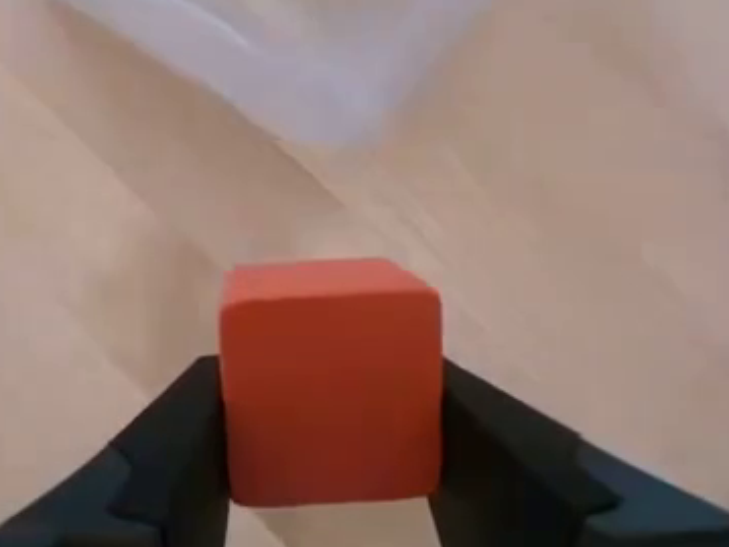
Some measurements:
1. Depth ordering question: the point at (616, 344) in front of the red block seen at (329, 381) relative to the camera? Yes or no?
No.
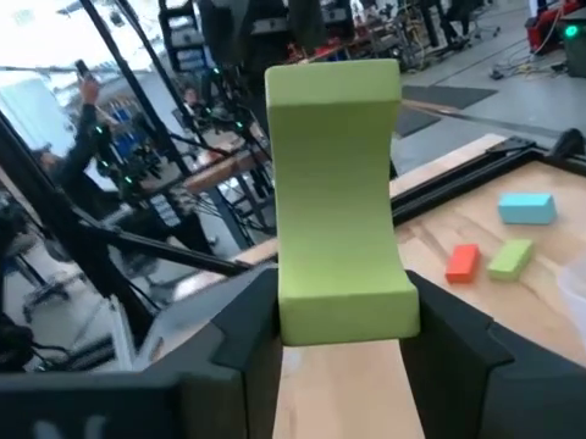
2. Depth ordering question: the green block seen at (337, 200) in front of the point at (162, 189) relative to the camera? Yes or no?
Yes.
